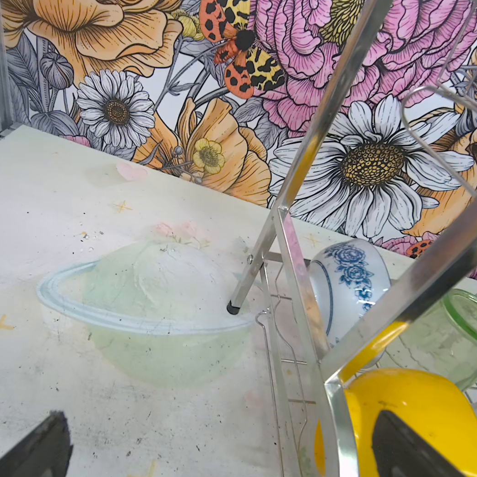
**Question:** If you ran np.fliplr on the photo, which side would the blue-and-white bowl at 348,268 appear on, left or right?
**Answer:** Left.

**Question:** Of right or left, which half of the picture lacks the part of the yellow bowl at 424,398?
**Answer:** Left.

